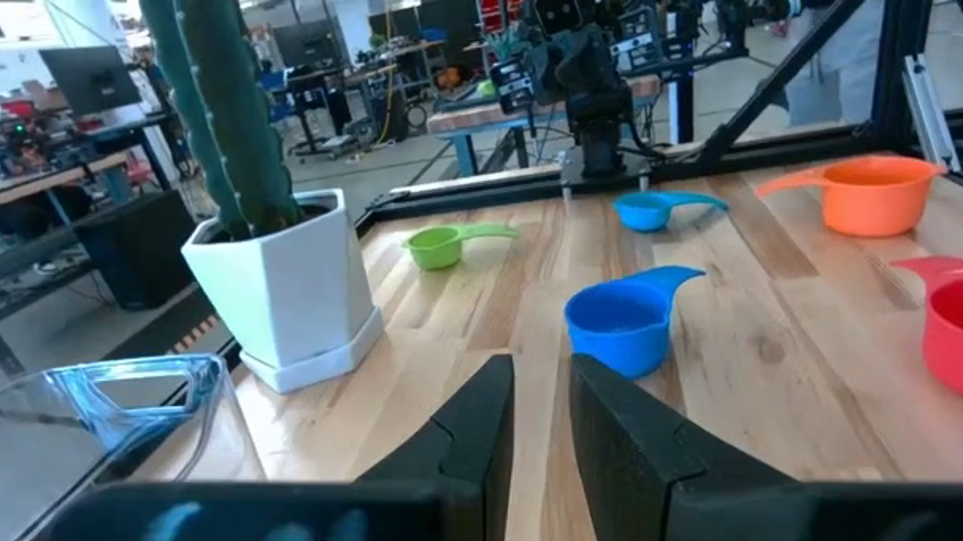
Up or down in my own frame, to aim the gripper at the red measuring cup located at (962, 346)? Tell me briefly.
Go down.
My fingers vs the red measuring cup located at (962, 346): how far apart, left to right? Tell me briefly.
Should be 241 mm to the right.
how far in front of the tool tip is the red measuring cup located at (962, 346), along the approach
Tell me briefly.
154 mm or so.
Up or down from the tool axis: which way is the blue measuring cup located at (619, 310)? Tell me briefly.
It's down.
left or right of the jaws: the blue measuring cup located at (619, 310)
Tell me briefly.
My answer: right.
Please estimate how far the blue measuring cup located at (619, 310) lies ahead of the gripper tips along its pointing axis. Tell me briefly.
285 mm more.
